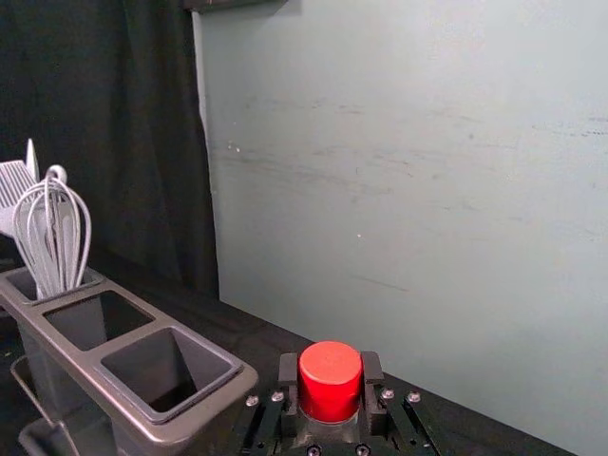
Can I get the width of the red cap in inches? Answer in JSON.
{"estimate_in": 0.9}

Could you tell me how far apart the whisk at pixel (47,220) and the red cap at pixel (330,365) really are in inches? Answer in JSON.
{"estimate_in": 8.9}

